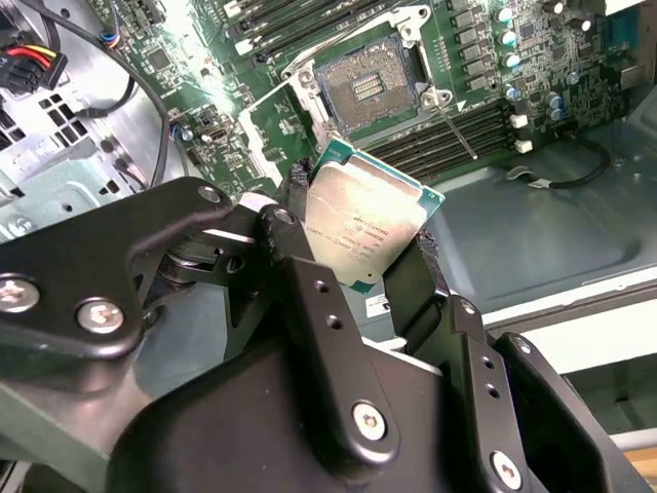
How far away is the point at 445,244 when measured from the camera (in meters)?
0.266

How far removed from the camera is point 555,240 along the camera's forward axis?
0.230 meters

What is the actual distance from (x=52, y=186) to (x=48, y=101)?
0.087m

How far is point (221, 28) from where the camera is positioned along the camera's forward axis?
259 mm

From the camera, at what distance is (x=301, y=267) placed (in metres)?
0.091

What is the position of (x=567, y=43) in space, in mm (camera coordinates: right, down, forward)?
(155, -130, 259)

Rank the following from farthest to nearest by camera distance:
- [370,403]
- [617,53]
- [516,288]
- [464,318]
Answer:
1. [617,53]
2. [516,288]
3. [464,318]
4. [370,403]

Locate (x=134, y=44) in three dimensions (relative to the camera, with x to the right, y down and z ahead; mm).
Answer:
(-127, -132, 266)

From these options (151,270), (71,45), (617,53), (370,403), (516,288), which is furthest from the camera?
(71,45)

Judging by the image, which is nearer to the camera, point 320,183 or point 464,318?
point 464,318

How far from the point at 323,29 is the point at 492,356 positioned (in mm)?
231

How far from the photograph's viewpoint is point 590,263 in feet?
0.680

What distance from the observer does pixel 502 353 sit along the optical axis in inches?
4.42

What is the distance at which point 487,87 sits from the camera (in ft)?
0.905

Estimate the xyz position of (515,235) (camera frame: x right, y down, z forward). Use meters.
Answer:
(0.115, -0.005, 0.247)

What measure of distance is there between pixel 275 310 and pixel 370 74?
0.225 m

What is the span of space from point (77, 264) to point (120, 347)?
0.059ft

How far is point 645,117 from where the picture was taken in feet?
0.744

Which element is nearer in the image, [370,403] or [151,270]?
[370,403]

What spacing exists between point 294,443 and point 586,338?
0.192 m

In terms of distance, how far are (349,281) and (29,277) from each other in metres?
0.114

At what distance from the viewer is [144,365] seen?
0.975ft

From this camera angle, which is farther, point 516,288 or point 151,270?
point 516,288
